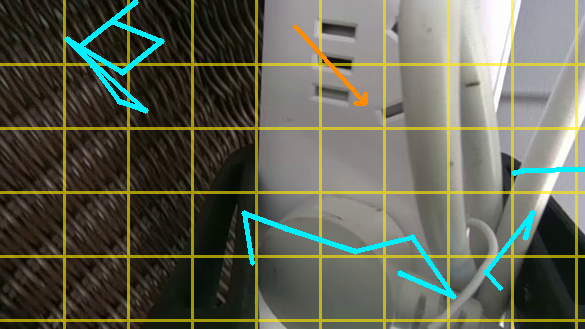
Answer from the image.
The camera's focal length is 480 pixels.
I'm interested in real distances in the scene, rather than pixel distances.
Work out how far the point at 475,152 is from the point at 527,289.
3.0 cm.
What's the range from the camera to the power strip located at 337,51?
10.0 cm.
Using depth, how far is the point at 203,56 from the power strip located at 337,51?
14.5 cm.
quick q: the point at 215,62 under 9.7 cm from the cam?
No.
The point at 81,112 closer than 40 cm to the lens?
Yes.
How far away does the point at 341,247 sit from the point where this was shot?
10.0 cm.
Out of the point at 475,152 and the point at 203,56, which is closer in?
The point at 475,152.
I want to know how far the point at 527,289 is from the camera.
9.3 cm.
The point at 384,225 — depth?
10.3 cm.
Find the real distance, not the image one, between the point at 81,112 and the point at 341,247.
14.5 cm.
